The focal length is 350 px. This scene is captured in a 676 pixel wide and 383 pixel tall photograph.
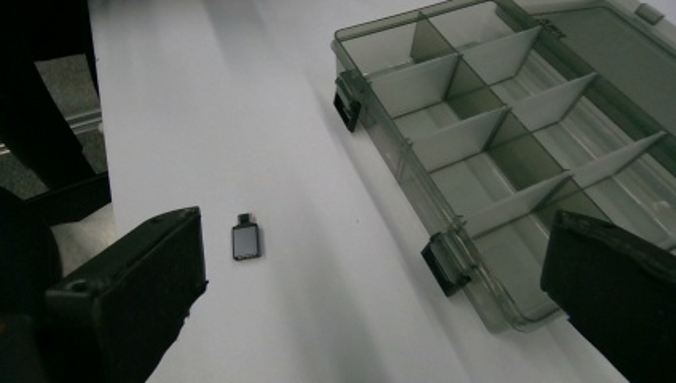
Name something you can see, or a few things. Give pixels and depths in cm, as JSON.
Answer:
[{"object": "box", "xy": [396, 150], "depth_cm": 18.8}]

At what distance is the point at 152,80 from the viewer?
261 mm

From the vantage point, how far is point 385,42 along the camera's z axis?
0.242 meters

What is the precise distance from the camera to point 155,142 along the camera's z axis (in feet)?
0.763

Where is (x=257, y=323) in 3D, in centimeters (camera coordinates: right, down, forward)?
(-4.1, 6.7, 17.5)

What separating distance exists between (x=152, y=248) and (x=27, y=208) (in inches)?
11.45

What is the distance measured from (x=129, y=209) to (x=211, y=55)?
0.458ft

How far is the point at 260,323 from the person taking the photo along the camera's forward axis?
17.5cm

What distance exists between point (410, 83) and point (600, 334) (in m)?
0.177

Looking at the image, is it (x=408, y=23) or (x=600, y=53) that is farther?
(x=600, y=53)

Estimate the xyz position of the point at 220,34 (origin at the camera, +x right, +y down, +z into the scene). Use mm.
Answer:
(-97, -131, 288)

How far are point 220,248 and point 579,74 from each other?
24.1 cm

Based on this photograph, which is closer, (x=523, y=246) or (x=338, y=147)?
(x=523, y=246)

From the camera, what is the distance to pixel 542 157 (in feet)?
0.587

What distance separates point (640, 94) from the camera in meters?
0.248

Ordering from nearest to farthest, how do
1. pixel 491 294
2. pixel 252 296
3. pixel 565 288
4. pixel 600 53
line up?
pixel 565 288 < pixel 491 294 < pixel 252 296 < pixel 600 53

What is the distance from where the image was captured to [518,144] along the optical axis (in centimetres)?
19.3

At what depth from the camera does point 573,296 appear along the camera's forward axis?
0.074 m
